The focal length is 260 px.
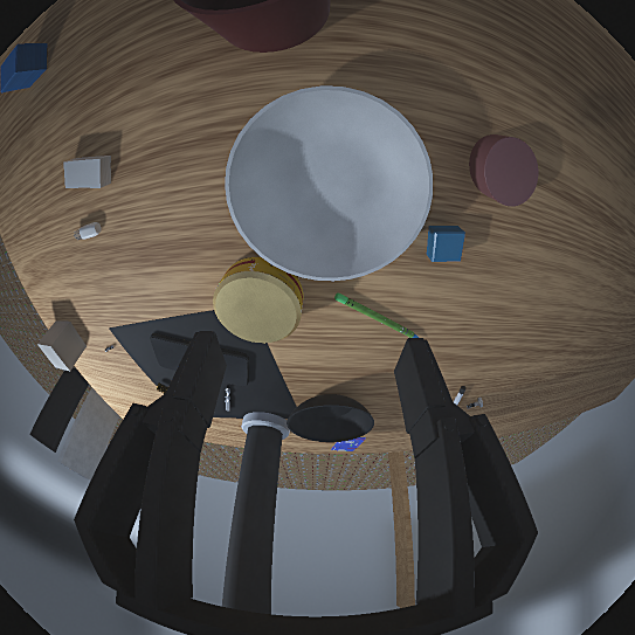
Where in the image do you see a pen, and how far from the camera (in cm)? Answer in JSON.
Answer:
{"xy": [374, 315], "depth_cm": 26.3}

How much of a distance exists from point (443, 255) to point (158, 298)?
0.309 m

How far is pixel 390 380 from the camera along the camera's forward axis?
34.9 centimetres

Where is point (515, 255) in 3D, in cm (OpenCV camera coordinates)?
(21.1, -6.7, 21.1)

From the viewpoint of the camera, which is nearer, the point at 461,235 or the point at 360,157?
the point at 360,157

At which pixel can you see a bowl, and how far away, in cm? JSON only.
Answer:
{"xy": [329, 183], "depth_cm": 18.1}

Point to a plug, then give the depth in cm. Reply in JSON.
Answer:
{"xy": [88, 230], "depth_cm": 18.8}

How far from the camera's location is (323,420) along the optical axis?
0.413m

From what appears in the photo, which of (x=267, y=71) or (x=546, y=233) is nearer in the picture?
(x=267, y=71)

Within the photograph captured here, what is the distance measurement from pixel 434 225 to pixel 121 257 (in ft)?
1.083

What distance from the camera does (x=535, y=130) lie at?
125 millimetres

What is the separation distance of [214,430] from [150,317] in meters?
0.332

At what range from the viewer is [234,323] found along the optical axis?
23.8 centimetres

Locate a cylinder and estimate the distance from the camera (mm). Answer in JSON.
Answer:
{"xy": [504, 168], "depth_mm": 138}

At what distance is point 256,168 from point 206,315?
17.8 cm

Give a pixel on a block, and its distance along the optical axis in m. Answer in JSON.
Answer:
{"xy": [444, 243], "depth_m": 0.195}

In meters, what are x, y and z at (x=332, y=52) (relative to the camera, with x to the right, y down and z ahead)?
(0.011, -0.192, 0.113)

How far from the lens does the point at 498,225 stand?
193 millimetres

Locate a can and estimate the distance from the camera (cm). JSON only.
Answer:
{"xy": [259, 301], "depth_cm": 22.0}

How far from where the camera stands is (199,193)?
0.619ft

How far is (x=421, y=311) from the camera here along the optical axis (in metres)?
0.266

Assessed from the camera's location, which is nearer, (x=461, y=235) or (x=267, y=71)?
(x=267, y=71)

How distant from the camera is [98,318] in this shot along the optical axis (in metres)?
0.290
